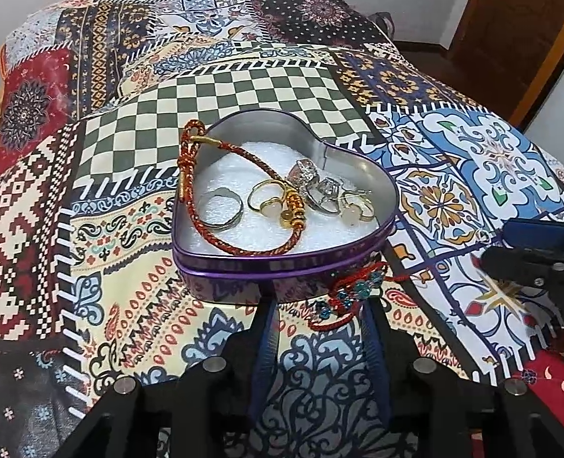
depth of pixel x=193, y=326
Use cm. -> around 11.7 centimeters
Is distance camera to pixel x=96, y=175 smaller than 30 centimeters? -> yes
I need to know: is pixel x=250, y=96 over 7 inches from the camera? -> yes
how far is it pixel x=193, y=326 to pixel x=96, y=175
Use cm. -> around 11.5 centimeters
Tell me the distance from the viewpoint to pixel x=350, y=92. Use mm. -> around 237 millimeters
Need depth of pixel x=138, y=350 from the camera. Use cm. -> around 11.0 centimeters
